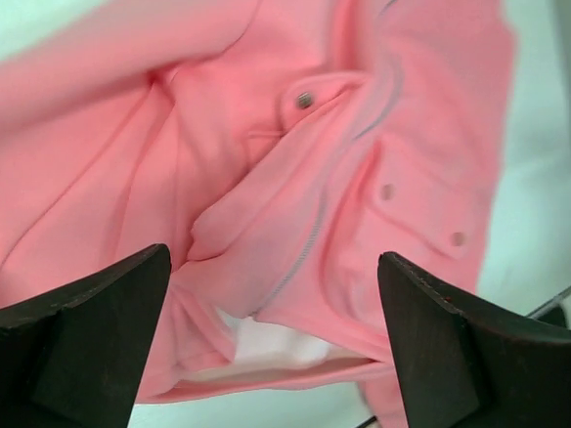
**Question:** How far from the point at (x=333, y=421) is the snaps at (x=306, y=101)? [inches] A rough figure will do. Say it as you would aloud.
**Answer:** thirteen inches

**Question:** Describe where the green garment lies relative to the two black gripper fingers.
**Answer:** The garment is pink, not green; it lies between and beyond the fingers.

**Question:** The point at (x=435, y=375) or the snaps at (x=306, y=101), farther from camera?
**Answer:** the snaps at (x=306, y=101)

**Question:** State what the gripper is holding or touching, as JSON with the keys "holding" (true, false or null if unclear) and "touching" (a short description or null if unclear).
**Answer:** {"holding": null, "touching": null}

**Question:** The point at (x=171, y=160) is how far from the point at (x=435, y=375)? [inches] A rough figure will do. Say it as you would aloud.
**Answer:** eleven inches

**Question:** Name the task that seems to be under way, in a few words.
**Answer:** Handling clothing, perhaps folding or straightening it

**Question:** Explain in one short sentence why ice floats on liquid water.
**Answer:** Ice is less dense than liquid water because its molecules are spaced farther apart when frozen.

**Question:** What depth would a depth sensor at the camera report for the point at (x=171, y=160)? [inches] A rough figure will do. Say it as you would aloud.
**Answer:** twelve inches

